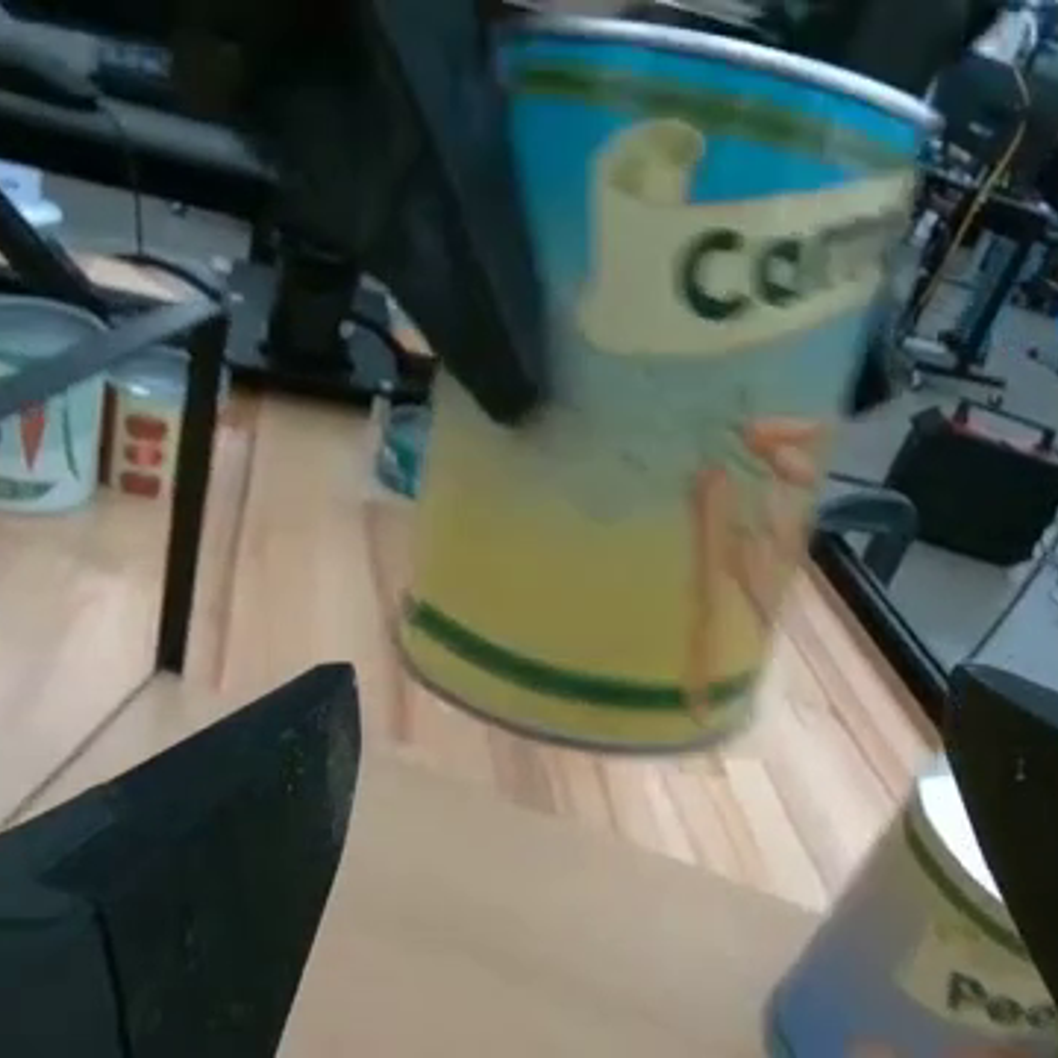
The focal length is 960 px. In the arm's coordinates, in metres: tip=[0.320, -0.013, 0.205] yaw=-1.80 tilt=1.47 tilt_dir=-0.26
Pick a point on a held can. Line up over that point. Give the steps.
Held can: pixel (645, 383)
Going straight down, the gripper lands: below the picture
Offset right in the picture ≈ -0.008 m
Offset up in the picture ≈ 0.042 m
Picture right, in the arm's axes = (cos(yaw), sin(yaw)) = (cos(-1.80), sin(-1.80)) = (-0.227, -0.974)
Picture up, in the arm's axes = (-sin(yaw), cos(yaw)) = (0.974, -0.227)
Move = offset right · picture right + offset up · picture up = -0.008 · (-0.227, -0.974) + 0.042 · (0.974, -0.227) = (0.043, -0.002) m
New position = tip + move = (0.320, -0.013) + (0.043, -0.002) = (0.363, -0.015) m
Length of the move = √(0.043² + (-0.002)²) = 0.043 m
Lined up before the move (within 0.02 m)? 0.043 ≥ 0.02, so no
